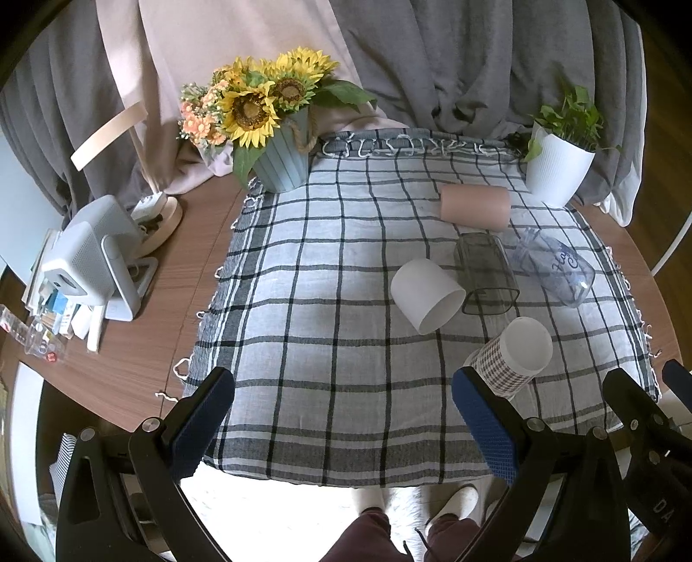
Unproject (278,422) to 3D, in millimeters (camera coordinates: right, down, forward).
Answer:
(-69, 139, 257)

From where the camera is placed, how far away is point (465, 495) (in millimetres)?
683

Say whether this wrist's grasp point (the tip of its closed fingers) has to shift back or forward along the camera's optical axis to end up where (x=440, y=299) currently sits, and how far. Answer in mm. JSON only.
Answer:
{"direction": "forward", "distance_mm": 114}

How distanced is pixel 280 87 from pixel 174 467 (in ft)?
1.33

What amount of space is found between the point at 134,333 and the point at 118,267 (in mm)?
117

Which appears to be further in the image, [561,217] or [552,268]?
[561,217]

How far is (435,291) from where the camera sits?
0.25m

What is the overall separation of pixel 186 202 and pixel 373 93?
1.712 ft

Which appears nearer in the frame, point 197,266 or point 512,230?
point 512,230

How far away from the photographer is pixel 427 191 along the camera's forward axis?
1.453 feet

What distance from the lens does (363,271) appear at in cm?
35.6

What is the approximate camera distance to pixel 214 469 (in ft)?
0.80

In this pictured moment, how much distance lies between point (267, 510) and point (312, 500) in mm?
185

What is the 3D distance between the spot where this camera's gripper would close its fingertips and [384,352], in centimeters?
17.0

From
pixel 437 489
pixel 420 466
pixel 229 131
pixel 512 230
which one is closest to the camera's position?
pixel 420 466

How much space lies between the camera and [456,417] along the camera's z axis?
239 mm

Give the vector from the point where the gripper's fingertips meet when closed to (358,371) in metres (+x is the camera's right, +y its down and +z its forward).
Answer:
(0.017, 0.050, 0.152)

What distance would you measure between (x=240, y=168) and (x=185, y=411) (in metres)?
0.39

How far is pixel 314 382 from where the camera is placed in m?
0.28

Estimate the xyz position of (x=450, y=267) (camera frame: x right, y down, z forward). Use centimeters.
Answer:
(14.8, -3.6, 34.5)

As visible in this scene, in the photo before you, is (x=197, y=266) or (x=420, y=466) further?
(x=197, y=266)

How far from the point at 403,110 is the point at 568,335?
58.0 centimetres

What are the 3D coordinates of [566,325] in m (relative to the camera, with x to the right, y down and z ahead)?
(0.309, 0.044, 0.270)

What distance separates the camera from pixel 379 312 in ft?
1.05

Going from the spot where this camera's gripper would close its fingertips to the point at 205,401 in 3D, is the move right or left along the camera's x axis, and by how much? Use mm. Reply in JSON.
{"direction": "left", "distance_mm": 49}

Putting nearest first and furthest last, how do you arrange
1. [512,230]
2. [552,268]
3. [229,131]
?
1. [552,268]
2. [229,131]
3. [512,230]

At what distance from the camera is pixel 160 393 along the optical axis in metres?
0.28
